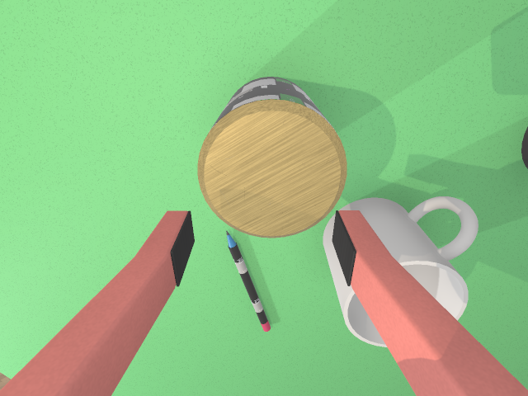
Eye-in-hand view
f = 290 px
Which horizontal and vertical shift centers the end effector on the mug? In centimeters, please. A rough figure will do. Answer in JSON. Positive means left and down. -> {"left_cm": -10, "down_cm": 6}
Which horizontal and vertical shift centers the end effector on the spot at (54,92)? In centimeters, please. A rough figure will do. Answer in JSON. Use signs: + is left and down. -> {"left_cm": 16, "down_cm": -3}
Which horizontal and vertical shift centers the end effector on the pen? In centimeters, please. A rough figure will do. Answer in JSON. Count left and down as positive. -> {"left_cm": 2, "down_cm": 16}
Which horizontal and vertical shift centers the end effector on the spot at (233,128)? In centimeters, please. A rough figure will do. Answer in JSON. Count left and down as positive. -> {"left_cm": 1, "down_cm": -3}
Which horizontal and vertical shift centers the end effector on the spot at (412,89)? In centimeters, please. A rough figure will do. Answer in JSON. Positive means left and down. -> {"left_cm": -11, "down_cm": -3}
